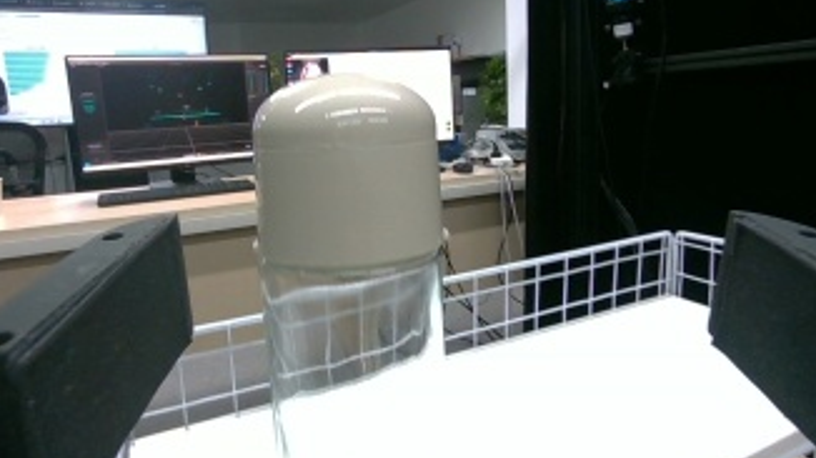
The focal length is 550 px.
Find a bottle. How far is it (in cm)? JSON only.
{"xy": [349, 246], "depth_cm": 15.3}
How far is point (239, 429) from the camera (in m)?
0.277
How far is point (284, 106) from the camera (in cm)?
15.7
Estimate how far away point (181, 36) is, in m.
4.097
